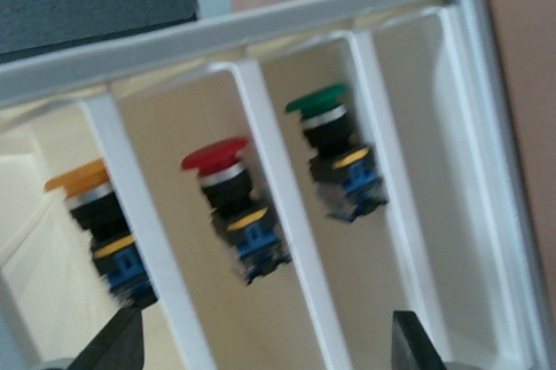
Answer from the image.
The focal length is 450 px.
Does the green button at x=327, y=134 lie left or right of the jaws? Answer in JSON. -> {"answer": "right"}
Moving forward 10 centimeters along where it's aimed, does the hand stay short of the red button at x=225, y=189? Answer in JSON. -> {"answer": false}
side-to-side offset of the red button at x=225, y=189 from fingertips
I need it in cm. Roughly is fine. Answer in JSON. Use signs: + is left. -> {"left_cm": 3}
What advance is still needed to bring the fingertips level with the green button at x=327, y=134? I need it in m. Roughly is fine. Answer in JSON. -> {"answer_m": 0.10}
